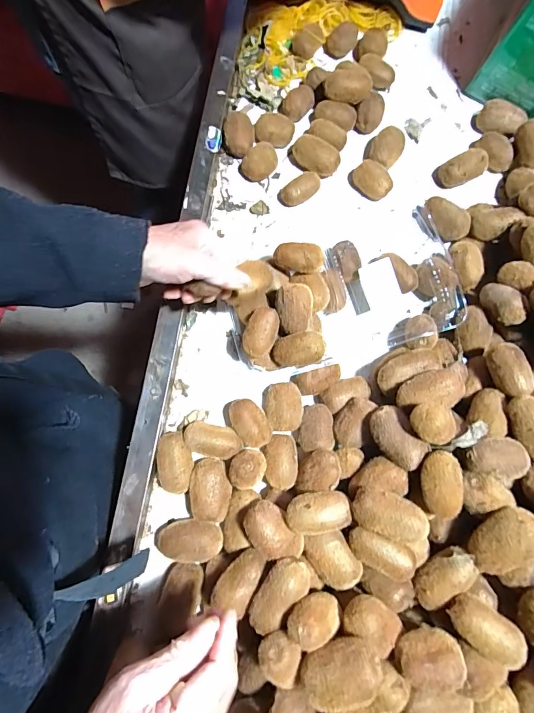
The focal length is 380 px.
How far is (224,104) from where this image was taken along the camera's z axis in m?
0.578

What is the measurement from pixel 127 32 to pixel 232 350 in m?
0.440

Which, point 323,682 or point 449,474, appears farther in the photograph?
point 449,474

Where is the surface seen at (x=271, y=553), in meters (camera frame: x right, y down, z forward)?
(0.005, 0.197, 0.384)

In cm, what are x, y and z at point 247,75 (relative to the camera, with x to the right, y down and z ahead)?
(-3.1, -45.5, 62.3)

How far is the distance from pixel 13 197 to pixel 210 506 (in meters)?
0.345

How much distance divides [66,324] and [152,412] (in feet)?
3.288

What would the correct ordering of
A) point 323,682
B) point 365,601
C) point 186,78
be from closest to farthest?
point 323,682 → point 365,601 → point 186,78

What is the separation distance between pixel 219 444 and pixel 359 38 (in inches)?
28.18

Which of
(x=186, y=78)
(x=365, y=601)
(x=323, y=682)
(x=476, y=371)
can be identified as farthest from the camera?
(x=186, y=78)

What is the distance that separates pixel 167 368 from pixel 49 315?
1026mm

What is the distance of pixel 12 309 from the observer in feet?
3.990

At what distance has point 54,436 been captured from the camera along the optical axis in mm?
398

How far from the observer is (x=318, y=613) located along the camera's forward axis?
0.343 m

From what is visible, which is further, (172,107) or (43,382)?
(172,107)

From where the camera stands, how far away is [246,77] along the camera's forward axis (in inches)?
24.52

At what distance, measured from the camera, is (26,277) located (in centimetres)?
32.9

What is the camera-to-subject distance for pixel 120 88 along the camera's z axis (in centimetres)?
56.3

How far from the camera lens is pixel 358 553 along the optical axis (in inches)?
15.17

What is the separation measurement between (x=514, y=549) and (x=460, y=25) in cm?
88.2

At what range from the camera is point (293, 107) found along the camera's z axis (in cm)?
57.8

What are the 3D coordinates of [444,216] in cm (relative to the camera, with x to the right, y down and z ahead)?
(24.9, -19.6, 53.9)

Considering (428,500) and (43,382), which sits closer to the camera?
(428,500)
